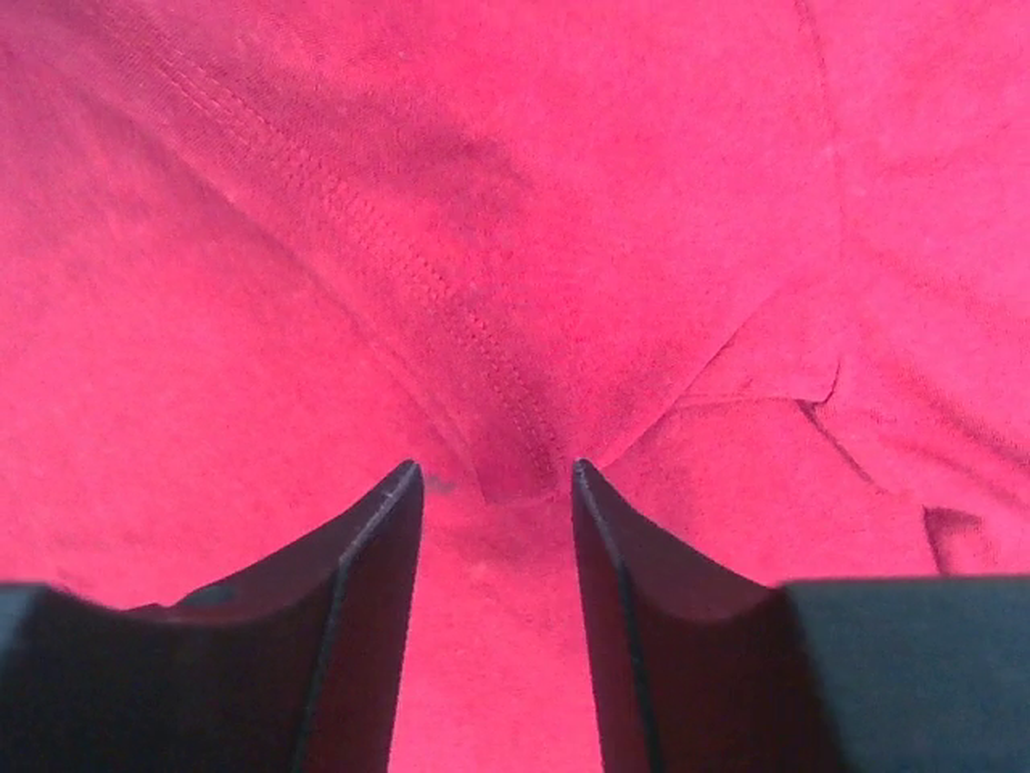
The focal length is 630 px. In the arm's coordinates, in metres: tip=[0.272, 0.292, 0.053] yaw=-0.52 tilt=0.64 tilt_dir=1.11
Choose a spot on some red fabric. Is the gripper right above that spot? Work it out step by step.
Red fabric: at (696, 245)
Where the gripper would land: (498, 451)
Gap right in the image ≈ 0.050 m
Gap up in the image ≈ 0.052 m
Image right, in the arm's axes = (cos(yaw), sin(yaw)) = (cos(-0.52), sin(-0.52)) = (0.868, -0.497)
Image up, in the arm's axes = (-sin(yaw), cos(yaw)) = (0.497, 0.868)
Move = gap right × image right + gap up × image up = 0.050 × (0.868, -0.497) + 0.052 × (0.497, 0.868) = (0.069, 0.020) m
New position = tip + move = (0.272, 0.292) + (0.069, 0.020) = (0.341, 0.312) m
Distance to move = √(0.069² + 0.020²) = 0.072 m
Lined up (within 0.02 m)? 0.072 ≥ 0.02, so no
